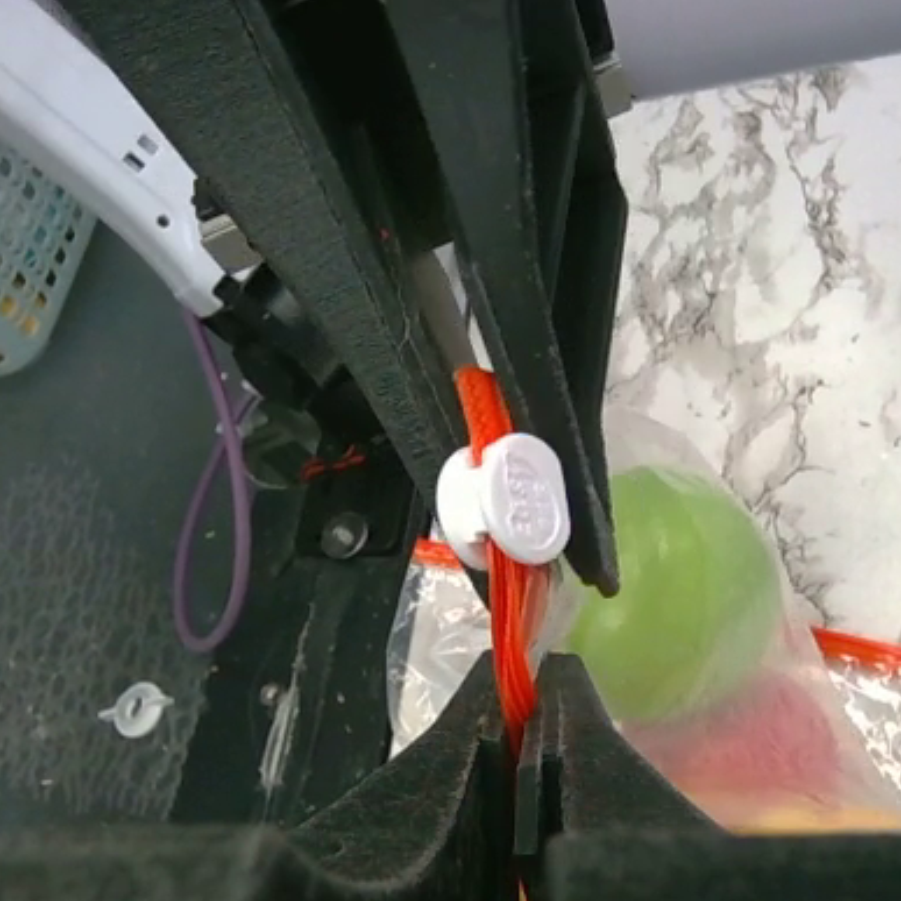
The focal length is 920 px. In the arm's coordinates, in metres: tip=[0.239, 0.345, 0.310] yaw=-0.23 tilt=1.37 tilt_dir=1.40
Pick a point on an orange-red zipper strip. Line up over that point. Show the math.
Orange-red zipper strip: pixel (511, 615)
Going straight down, the gripper lands at: (740, 888)
Offset right in the image ≈ 0.009 m (measured parallel to the ground, though from here the point appears left of the landing spot)
Offset up in the image ≈ -0.006 m (measured parallel to the ground, though from here the point appears above the landing spot)
Image right, in the arm's axes = (cos(yaw), sin(yaw)) = (cos(-0.23), sin(-0.23)) = (0.974, -0.228)
Image up, in the arm's axes = (-sin(yaw), cos(yaw)) = (0.228, 0.974)
Move = offset right × image right + offset up × image up = 0.009 × (0.974, -0.228) + (-0.006) × (0.228, 0.974) = (0.007, -0.008) m
Target = tip + move = (0.239, 0.345) + (0.007, -0.008) = (0.246, 0.337) m
Length of the move = √(0.007² + (-0.008)²) = 0.011 m
Lined up before the move (within 0.02 m)? 0.011 < 0.02, so yes
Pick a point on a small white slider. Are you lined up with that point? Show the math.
Small white slider: pixel (504, 504)
Going straight down, the gripper lands at: (740, 888)
Offset right in the image ≈ 0.013 m (measured parallel to the ground, though from here the point appears left of the landing spot)
Offset up in the image ≈ 0.002 m
Image right, in the arm's axes = (cos(yaw), sin(yaw)) = (cos(-0.23), sin(-0.23)) = (0.974, -0.228)
Image up, in the arm's axes = (-sin(yaw), cos(yaw)) = (0.228, 0.974)
Move = offset right × image right + offset up × image up = 0.013 × (0.974, -0.228) + 0.002 × (0.228, 0.974) = (0.013, -0.001) m
Target = tip + move = (0.239, 0.345) + (0.013, -0.001) = (0.252, 0.344) m
Length of the move = √(0.013² + (-0.001)²) = 0.013 m
Lined up (within 0.02 m)? 0.013 < 0.02, so yes
